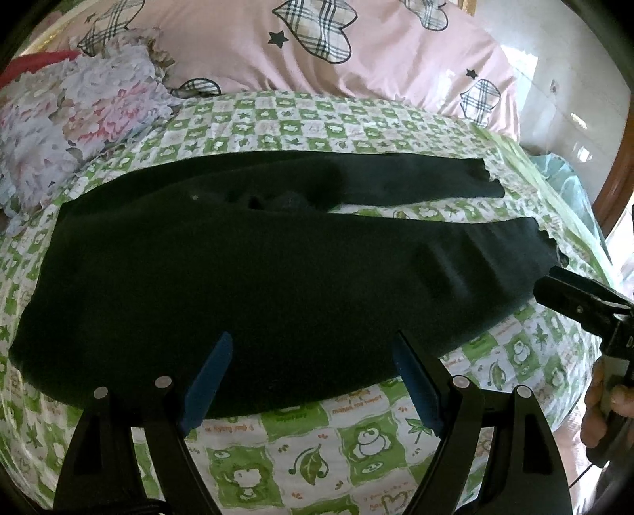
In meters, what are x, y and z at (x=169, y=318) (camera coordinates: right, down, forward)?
(-0.099, 0.036, 0.146)

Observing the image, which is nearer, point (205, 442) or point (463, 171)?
point (205, 442)

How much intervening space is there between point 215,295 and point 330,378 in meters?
0.095

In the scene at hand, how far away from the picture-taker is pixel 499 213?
0.960ft

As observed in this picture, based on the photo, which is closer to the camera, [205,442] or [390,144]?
[205,442]

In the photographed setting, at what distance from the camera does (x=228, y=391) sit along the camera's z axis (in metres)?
0.128

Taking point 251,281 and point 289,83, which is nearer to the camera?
point 251,281

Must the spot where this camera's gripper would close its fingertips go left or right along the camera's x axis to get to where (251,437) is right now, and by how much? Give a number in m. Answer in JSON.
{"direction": "left", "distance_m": 0.035}

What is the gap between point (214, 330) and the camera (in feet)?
0.485

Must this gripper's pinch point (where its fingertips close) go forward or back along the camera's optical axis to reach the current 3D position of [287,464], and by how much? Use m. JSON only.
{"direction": "back", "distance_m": 0.021}

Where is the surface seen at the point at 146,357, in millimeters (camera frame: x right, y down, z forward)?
(-111, 62, 128)

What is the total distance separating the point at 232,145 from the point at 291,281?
10.11 inches

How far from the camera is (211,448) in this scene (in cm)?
10.7

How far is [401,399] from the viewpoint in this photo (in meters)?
0.141

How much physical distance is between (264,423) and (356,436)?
0.188ft

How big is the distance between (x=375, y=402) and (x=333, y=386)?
0.032 meters

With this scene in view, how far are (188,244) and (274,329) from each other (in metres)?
0.099

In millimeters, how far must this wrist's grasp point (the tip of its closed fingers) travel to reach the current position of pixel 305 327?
28

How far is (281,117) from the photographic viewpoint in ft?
1.237

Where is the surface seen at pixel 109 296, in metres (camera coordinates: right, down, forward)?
(-0.163, 0.024, 0.146)

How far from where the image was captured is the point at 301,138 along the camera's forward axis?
0.355 m

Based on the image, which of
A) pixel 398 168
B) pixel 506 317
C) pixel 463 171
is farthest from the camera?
pixel 463 171

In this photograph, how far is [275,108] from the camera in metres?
0.390

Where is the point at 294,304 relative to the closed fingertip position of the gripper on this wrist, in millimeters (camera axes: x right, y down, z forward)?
(-12, -8, 35)

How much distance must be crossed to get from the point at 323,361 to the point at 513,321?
0.633 ft

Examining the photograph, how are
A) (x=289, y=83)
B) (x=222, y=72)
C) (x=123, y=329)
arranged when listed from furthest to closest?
(x=289, y=83), (x=222, y=72), (x=123, y=329)

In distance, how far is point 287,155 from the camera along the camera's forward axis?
283 millimetres
